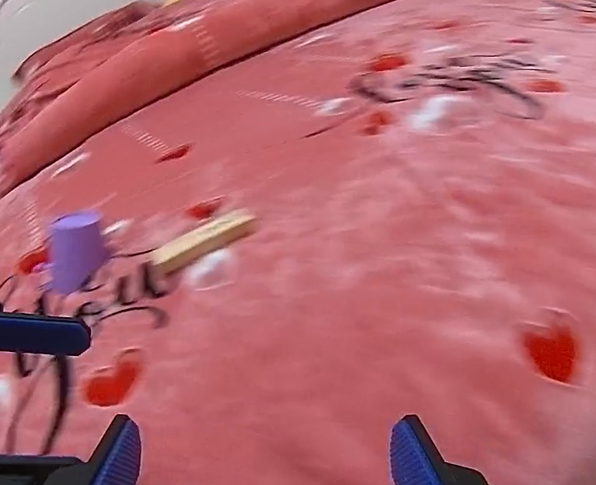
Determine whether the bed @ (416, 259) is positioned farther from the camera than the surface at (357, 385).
yes
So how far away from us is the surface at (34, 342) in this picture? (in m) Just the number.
0.186
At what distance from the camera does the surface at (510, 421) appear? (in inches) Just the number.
9.3
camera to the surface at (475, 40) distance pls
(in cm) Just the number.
72.5
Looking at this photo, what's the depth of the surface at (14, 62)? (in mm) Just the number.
1703
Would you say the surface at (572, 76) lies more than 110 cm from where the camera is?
no
